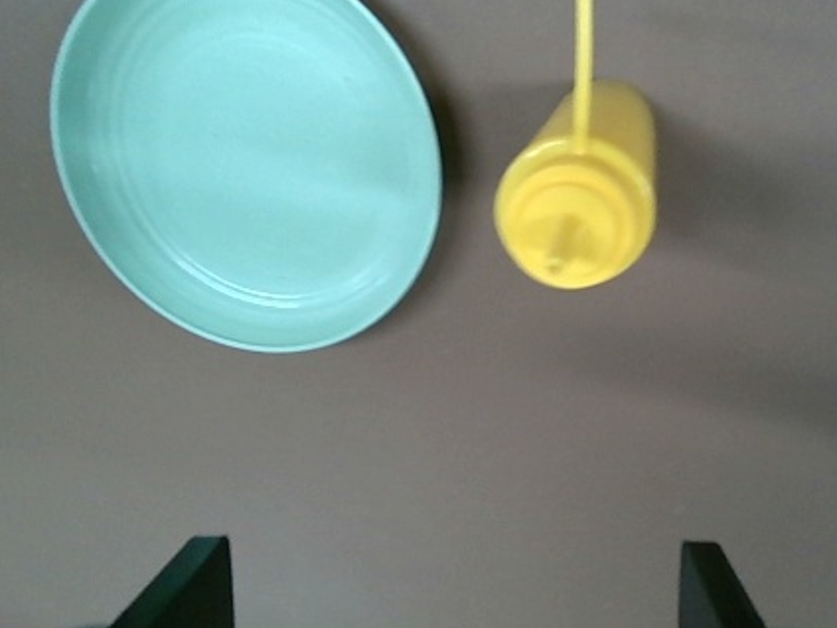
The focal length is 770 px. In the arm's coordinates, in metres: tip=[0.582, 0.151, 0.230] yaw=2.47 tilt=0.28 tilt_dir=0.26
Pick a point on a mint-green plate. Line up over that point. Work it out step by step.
Mint-green plate: pixel (247, 149)
Going straight down, the gripper lands at: (566, 244)
Offset right in the image ≈ -0.161 m
Offset up in the image ≈ 0.047 m
Image right, in the arm's axes = (cos(yaw), sin(yaw)) = (cos(2.47), sin(2.47)) = (-0.783, 0.622)
Image up, in the arm's axes = (-sin(yaw), cos(yaw)) = (-0.622, -0.783)
Move = offset right × image right + offset up × image up = -0.161 × (-0.783, 0.622) + 0.047 × (-0.622, -0.783) = (0.097, -0.137) m
Goal = tip + move = (0.582, 0.151) + (0.097, -0.137) = (0.679, 0.014) m
Distance to move = √(0.097² + (-0.137)²) = 0.168 m
Lined up already (within 0.02 m)? 0.168 ≥ 0.02, so no
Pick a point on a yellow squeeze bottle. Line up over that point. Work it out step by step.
Yellow squeeze bottle: pixel (577, 192)
Going straight down, the gripper lands at: (566, 244)
Offset right in the image ≈ 0.017 m
Offset up in the image ≈ 0.062 m
Image right, in the arm's axes = (cos(yaw), sin(yaw)) = (cos(2.47), sin(2.47)) = (-0.783, 0.622)
Image up, in the arm's axes = (-sin(yaw), cos(yaw)) = (-0.622, -0.783)
Move = offset right × image right + offset up × image up = 0.017 × (-0.783, 0.622) + 0.062 × (-0.622, -0.783) = (-0.052, -0.038) m
Goal = tip + move = (0.582, 0.151) + (-0.052, -0.038) = (0.530, 0.113) m
Distance to move = √((-0.052)² + (-0.038)²) = 0.064 m
Lined up already (within 0.02 m)? 0.064 ≥ 0.02, so no
